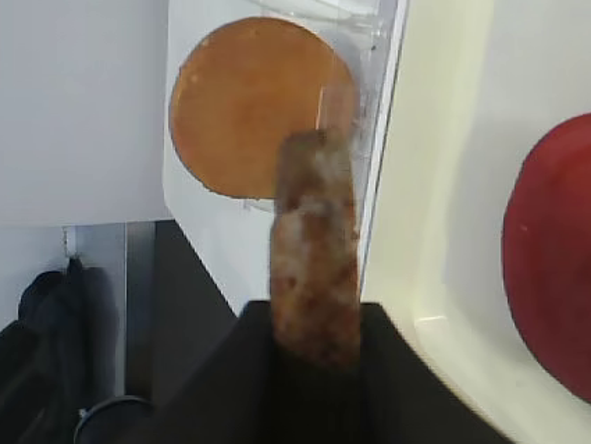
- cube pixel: Can't see any cube
- range to the patty at (314, 247): 10 cm
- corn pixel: No corn visible
- the spot at (365, 212) compared to the spot at (217, 206), nearer: The spot at (365, 212)
